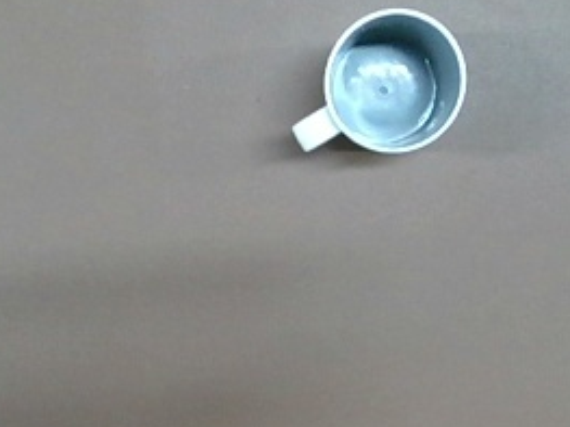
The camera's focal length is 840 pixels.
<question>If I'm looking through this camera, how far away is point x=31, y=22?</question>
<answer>It's about 60.6cm away.</answer>
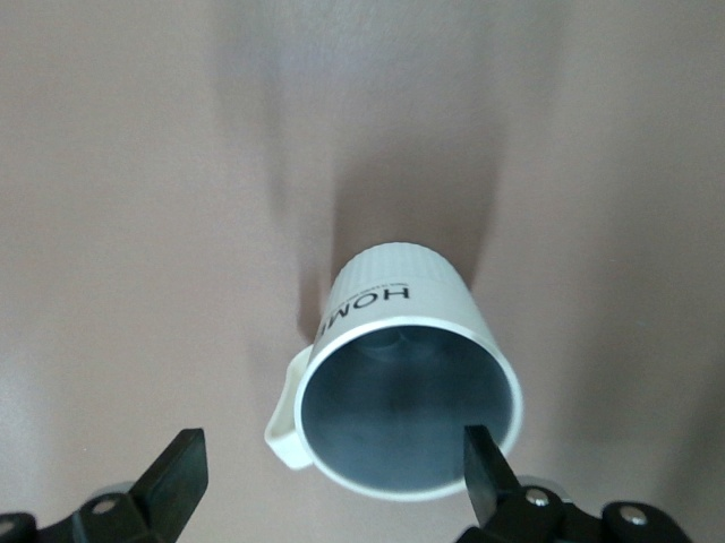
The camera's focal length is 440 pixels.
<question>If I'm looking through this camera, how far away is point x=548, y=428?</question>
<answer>It's about 26.8cm away.</answer>
